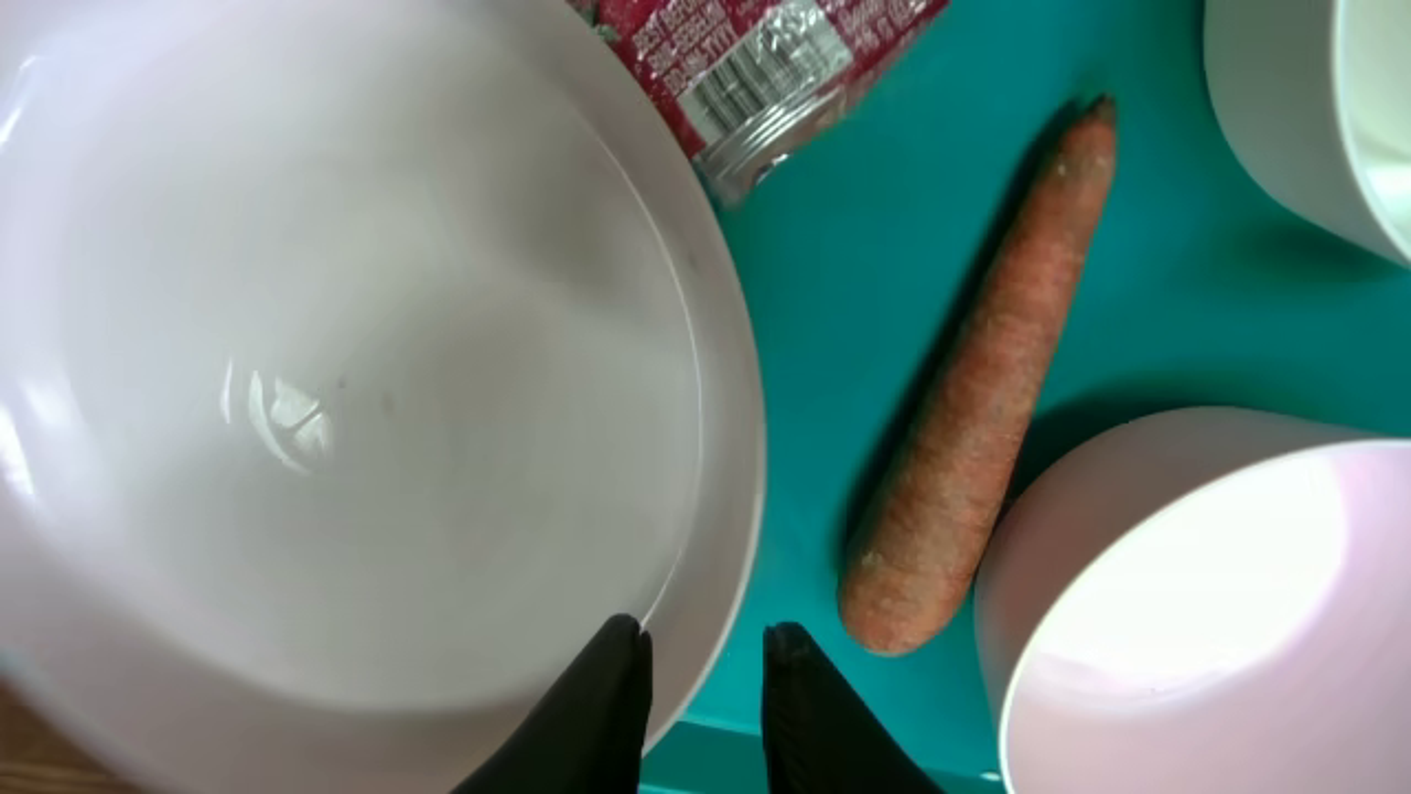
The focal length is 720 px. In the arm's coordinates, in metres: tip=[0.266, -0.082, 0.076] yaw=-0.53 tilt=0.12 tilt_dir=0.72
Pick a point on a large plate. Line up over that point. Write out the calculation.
Large plate: at (334, 398)
Where the gripper would land: (692, 437)
Error right in the image: about -0.082 m
Error up in the image: about 0.009 m
Image right, in the arm's axes = (cos(yaw), sin(yaw)) = (cos(-0.53), sin(-0.53)) = (0.863, -0.506)
Image up, in the arm's axes = (-sin(yaw), cos(yaw)) = (0.506, 0.863)
Move = error right * image right + error up * image up = -0.082 * (0.863, -0.506) + 0.009 * (0.506, 0.863) = (-0.066, 0.049) m
Target = tip + move = (0.266, -0.082) + (-0.066, 0.049) = (0.200, -0.033) m
Length of the move = sqrt((-0.066)^2 + 0.049^2) = 0.082 m
Lined up before moving (within 0.02 m)? 0.082 >= 0.02, so no
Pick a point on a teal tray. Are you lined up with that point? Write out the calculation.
Teal tray: at (882, 290)
Where the gripper would land: (692, 437)
Error right in the image: about 0.043 m
Error up in the image: about 0.033 m
Image right, in the arm's axes = (cos(yaw), sin(yaw)) = (cos(-0.53), sin(-0.53)) = (0.863, -0.506)
Image up, in the arm's axes = (-sin(yaw), cos(yaw)) = (0.506, 0.863)
Move = error right * image right + error up * image up = 0.043 * (0.863, -0.506) + 0.033 * (0.506, 0.863) = (0.054, 0.007) m
Target = tip + move = (0.266, -0.082) + (0.054, 0.007) = (0.320, -0.075) m
Length of the move = sqrt(0.054^2 + 0.007^2) = 0.054 m
Lined up (within 0.02 m)? 0.054 >= 0.02, so no
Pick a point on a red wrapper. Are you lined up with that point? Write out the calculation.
Red wrapper: at (761, 69)
Where the gripper would land: (692, 437)
Error right in the image: about 0.012 m
Error up in the image: about 0.078 m
Image right, in the arm's axes = (cos(yaw), sin(yaw)) = (cos(-0.53), sin(-0.53)) = (0.863, -0.506)
Image up, in the arm's axes = (-sin(yaw), cos(yaw)) = (0.506, 0.863)
Move = error right * image right + error up * image up = 0.012 * (0.863, -0.506) + 0.078 * (0.506, 0.863) = (0.050, 0.061) m
Target = tip + move = (0.266, -0.082) + (0.050, 0.061) = (0.316, -0.021) m
Length of the move = sqrt(0.050^2 + 0.061^2) = 0.079 m
Lined up (within 0.02 m)? 0.079 >= 0.02, so no
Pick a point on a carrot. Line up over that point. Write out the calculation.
Carrot: at (982, 444)
Where the gripper would land: (692, 437)
Error right in the image: about 0.061 m
Error up in the image: about 0.005 m
Image right, in the arm's axes = (cos(yaw), sin(yaw)) = (cos(-0.53), sin(-0.53)) = (0.863, -0.506)
Image up, in the arm's axes = (-sin(yaw), cos(yaw)) = (0.506, 0.863)
Move = error right * image right + error up * image up = 0.061 * (0.863, -0.506) + 0.005 * (0.506, 0.863) = (0.055, -0.027) m
Target = tip + move = (0.266, -0.082) + (0.055, -0.027) = (0.321, -0.109) m
Length of the move = sqrt(0.055^2 + (-0.027)^2) = 0.061 m
Lined up before moving (within 0.02 m)? 0.061 >= 0.02, so no
